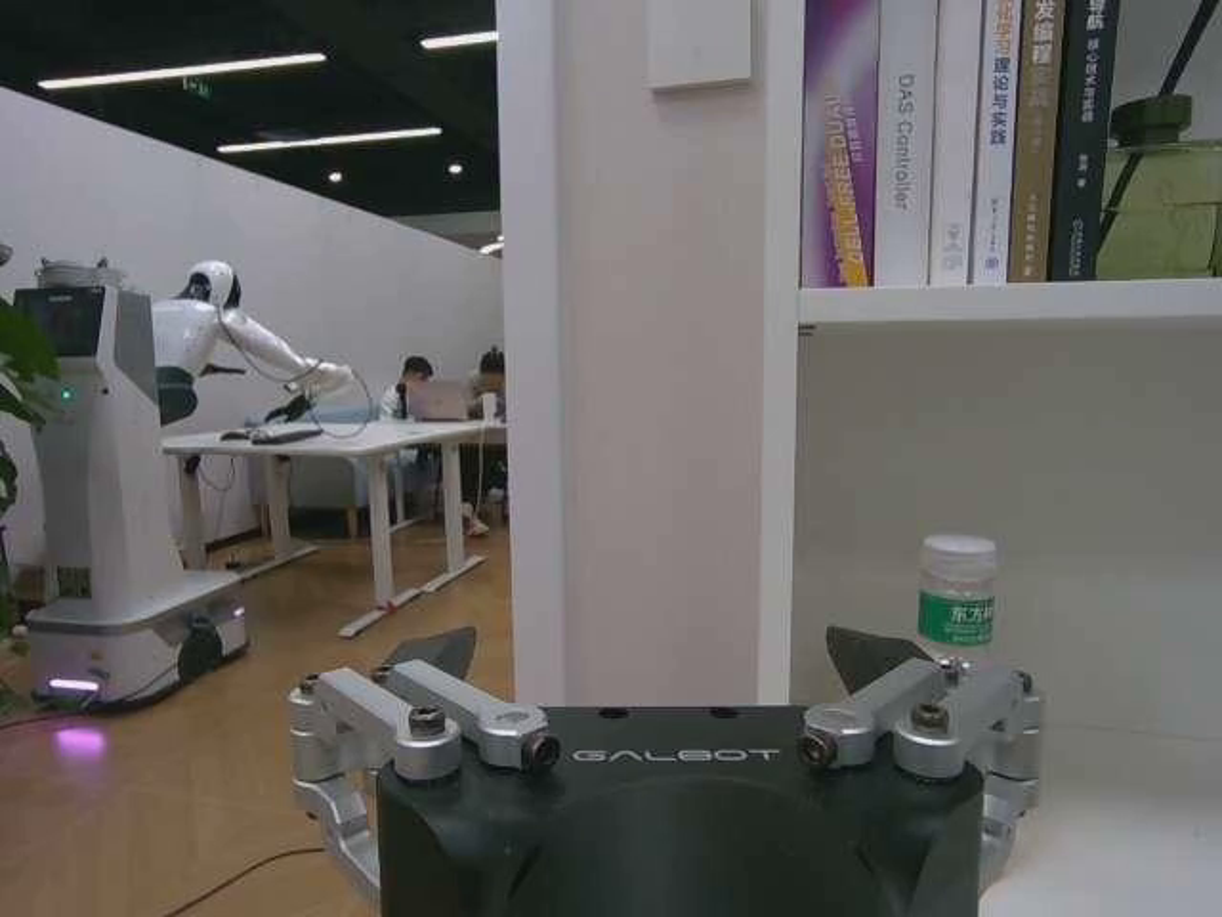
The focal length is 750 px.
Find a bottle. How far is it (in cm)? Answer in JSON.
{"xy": [957, 562], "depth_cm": 42.1}
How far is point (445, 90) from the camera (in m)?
6.272
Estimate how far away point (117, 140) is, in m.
3.647
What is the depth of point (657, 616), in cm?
71.4
